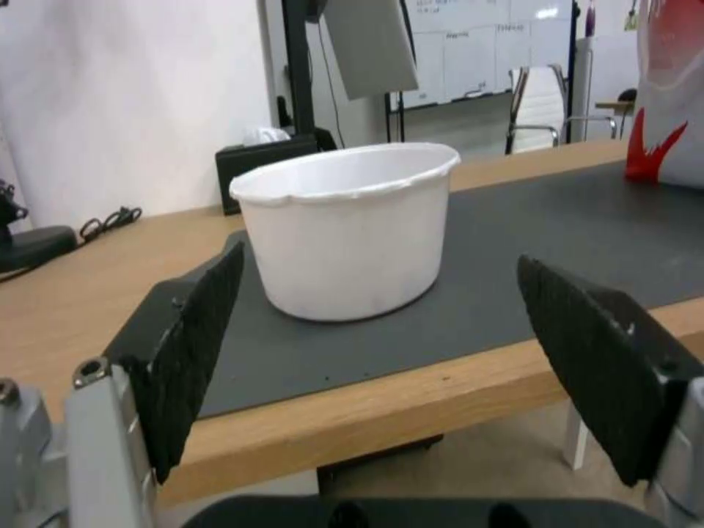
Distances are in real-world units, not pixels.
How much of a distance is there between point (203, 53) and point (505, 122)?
10.266ft

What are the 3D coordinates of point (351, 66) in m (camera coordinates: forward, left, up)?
(1.995, 0.000, 0.828)

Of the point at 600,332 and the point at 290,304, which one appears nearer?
the point at 600,332

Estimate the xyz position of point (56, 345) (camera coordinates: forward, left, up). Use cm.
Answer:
(35.7, 29.9, -6.3)

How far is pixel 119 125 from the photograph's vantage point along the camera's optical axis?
30.00 inches

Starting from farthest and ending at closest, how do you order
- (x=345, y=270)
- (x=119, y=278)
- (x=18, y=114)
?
(x=18, y=114)
(x=119, y=278)
(x=345, y=270)

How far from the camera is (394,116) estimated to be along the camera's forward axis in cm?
296.9

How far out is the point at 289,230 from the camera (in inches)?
11.23

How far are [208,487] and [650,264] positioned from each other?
41.3 centimetres

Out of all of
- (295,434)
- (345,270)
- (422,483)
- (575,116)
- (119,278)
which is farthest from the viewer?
(575,116)

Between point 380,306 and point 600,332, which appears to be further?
point 380,306

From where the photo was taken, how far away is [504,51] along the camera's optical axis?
116.53 inches

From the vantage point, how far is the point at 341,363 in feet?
0.91

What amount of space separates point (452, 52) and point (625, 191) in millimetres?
2651

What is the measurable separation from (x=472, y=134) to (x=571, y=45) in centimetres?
99.0

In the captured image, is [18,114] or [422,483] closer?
[18,114]

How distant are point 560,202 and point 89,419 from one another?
594mm

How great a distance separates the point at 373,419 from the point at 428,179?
14.6 centimetres

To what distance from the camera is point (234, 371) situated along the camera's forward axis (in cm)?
28.3

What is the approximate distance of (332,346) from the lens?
29.5cm

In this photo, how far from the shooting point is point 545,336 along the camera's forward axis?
109 mm

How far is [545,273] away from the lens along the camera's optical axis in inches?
4.25

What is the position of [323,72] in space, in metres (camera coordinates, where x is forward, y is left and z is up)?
(2.836, 0.228, 1.142)
